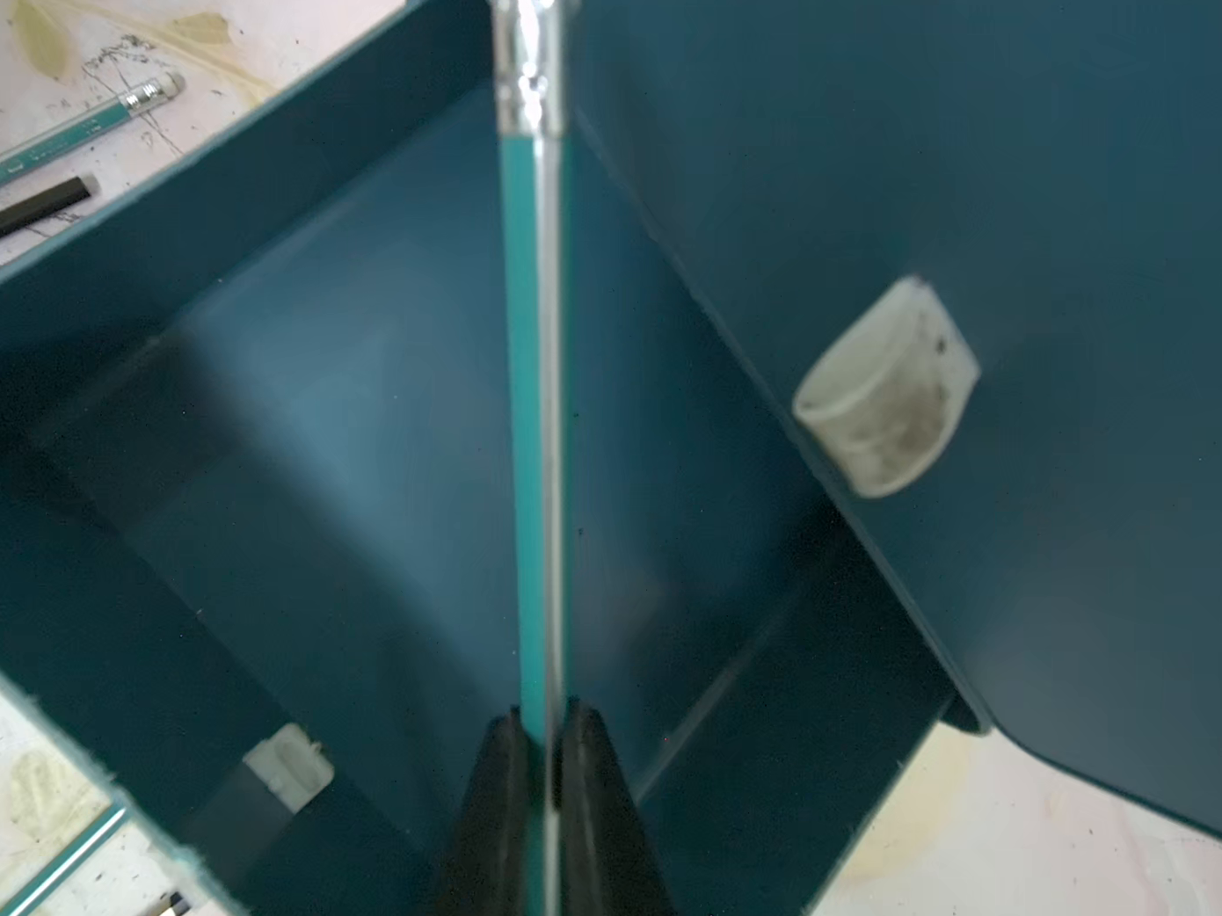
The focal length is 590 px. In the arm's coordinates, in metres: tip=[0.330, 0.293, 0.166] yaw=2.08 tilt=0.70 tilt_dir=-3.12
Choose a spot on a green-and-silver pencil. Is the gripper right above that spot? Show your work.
Green-and-silver pencil: at (541, 106)
Spot straight below the gripper: (540, 746)
Offset right in the image ≈ -0.015 m
Offset up in the image ≈ 0.075 m
Image right, in the arm's axes = (cos(yaw), sin(yaw)) = (cos(2.08), sin(2.08)) = (-0.487, 0.873)
Image up, in the arm's axes = (-sin(yaw), cos(yaw)) = (-0.873, -0.487)
Move = offset right × image right + offset up × image up = -0.015 × (-0.487, 0.873) + 0.075 × (-0.873, -0.487) = (-0.058, -0.050) m
New position = tip + move = (0.330, 0.293) + (-0.058, -0.050) = (0.272, 0.243) m
Length of the move = √((-0.058)² + (-0.050)²) = 0.077 m
Lined up (within 0.02 m)? 0.077 ≥ 0.02, so no
